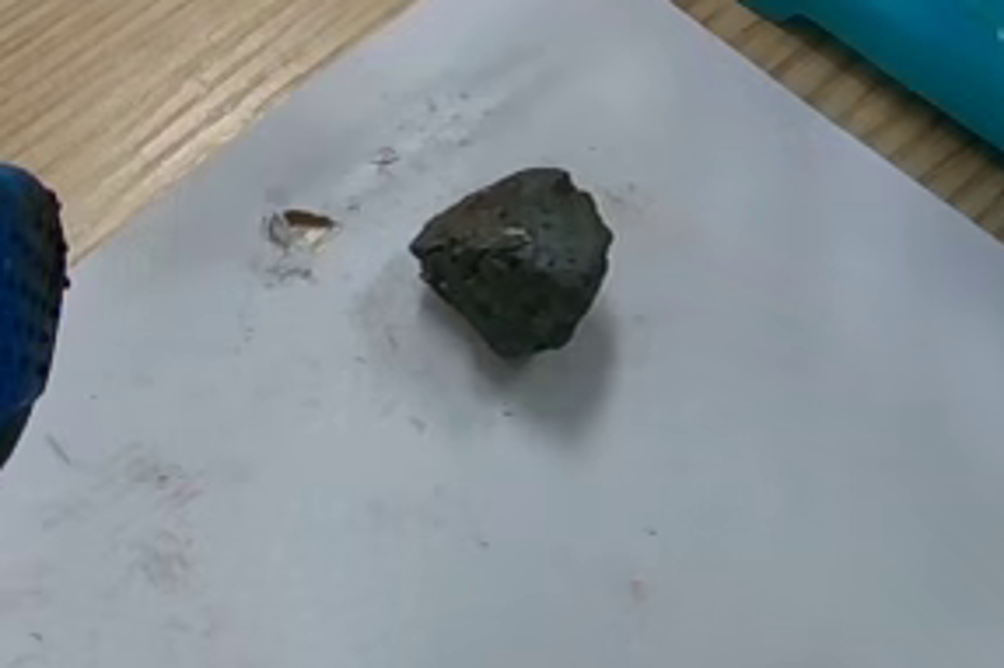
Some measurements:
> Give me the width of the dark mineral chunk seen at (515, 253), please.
About 2.3 cm.
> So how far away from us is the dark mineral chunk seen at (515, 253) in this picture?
About 17.7 cm.
